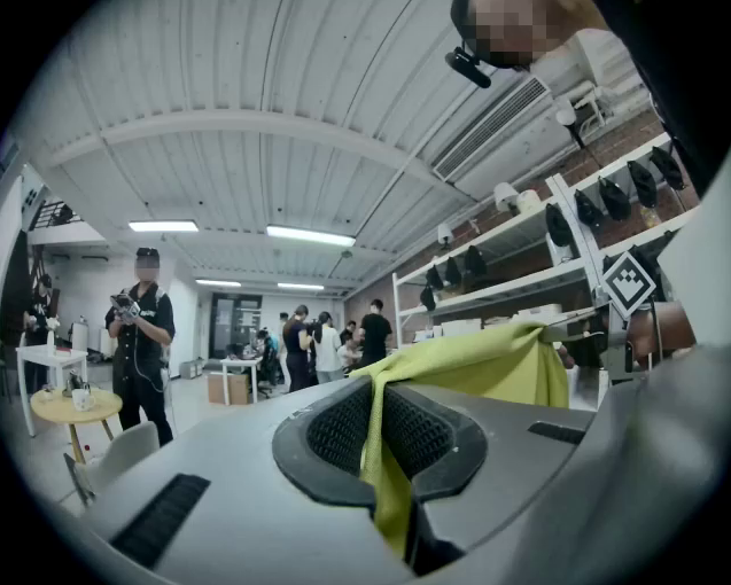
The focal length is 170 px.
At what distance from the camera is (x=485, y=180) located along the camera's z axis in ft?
4.47

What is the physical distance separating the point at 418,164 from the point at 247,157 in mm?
1777

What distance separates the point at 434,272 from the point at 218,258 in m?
4.48

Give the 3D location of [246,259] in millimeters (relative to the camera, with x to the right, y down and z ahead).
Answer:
(-2779, -755, 3573)

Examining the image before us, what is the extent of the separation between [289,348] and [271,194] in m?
2.00

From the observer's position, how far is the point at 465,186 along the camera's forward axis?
147.7 centimetres

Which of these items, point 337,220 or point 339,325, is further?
point 339,325

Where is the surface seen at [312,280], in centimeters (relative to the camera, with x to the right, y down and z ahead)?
(-149.4, -34.1, 480.4)

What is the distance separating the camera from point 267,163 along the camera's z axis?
146.4 centimetres

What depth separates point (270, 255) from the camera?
3484 mm

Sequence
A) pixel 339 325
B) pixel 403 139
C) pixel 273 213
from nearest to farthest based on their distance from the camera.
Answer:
pixel 403 139, pixel 273 213, pixel 339 325

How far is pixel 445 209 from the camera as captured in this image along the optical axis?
7.606 feet

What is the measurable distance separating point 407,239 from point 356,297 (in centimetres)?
283.9

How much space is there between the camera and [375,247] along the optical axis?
3.43 metres

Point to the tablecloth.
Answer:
(468,363)

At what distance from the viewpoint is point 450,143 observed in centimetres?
131.6

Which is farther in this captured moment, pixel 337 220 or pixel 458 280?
pixel 337 220

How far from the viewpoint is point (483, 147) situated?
1.04 metres
